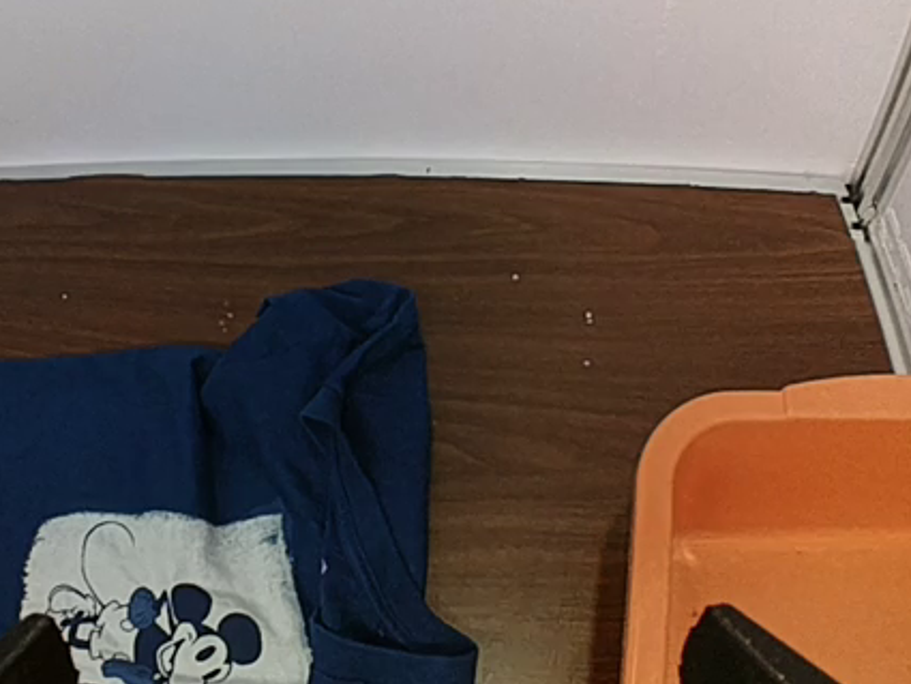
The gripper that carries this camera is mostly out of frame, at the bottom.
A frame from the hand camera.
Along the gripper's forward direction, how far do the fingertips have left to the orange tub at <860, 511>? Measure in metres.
0.180 metres
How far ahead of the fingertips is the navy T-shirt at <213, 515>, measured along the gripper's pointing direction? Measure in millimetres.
248 millimetres
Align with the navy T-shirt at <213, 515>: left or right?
left
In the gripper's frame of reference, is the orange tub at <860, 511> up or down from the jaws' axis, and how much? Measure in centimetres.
16.0 centimetres down
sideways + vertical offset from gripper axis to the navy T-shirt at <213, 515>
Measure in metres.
0.092 metres left, then 0.201 metres down
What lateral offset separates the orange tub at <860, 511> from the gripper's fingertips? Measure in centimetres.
26.7 centimetres right
